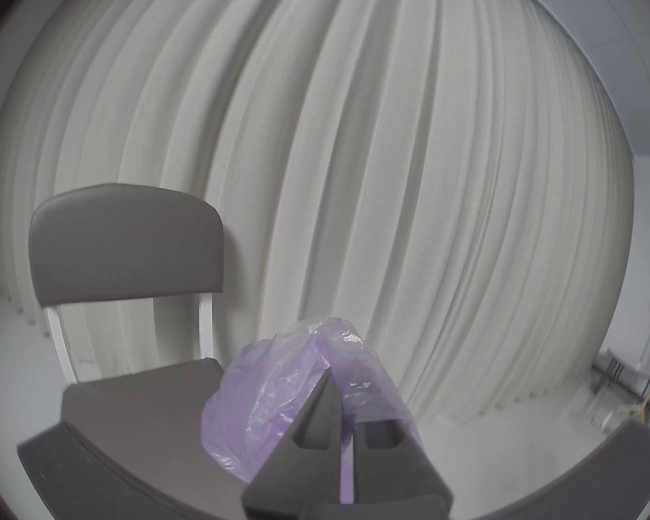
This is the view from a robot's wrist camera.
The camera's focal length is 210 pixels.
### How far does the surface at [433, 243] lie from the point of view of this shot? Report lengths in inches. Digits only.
21.3

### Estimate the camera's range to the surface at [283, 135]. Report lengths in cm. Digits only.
49.2

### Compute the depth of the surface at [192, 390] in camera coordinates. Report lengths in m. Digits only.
0.342

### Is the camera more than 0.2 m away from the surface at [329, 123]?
yes

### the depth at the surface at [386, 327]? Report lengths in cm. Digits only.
62.0

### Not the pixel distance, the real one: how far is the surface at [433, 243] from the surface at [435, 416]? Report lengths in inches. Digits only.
34.9

